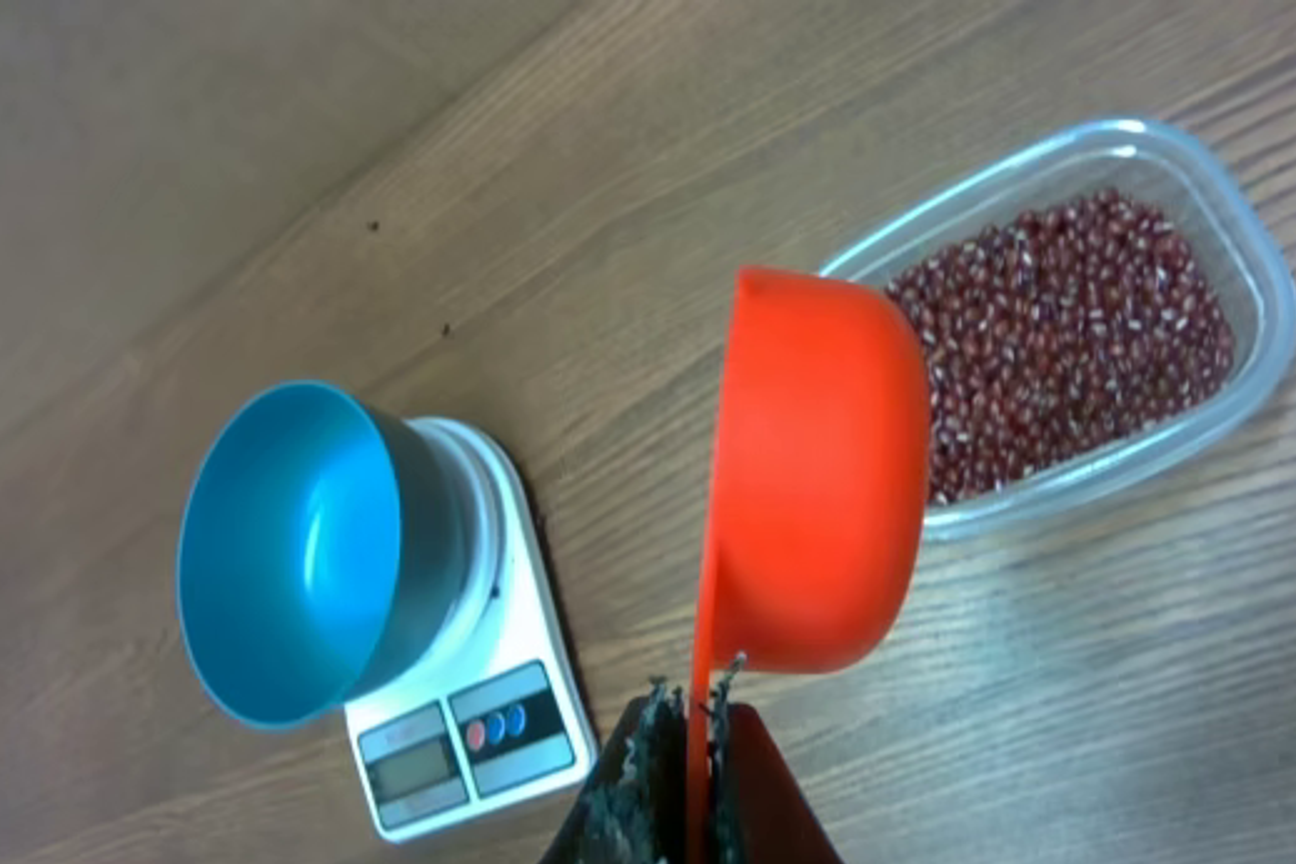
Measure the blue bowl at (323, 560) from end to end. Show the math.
Actual size: about 16.7 cm
Opposite edges: (237, 715), (386, 416)
Apparent size = sqrt((386 - 237)^2 + (715 - 416)^2) = 334 px
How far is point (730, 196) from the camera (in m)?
0.426
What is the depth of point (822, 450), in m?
0.091
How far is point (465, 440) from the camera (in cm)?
44.8
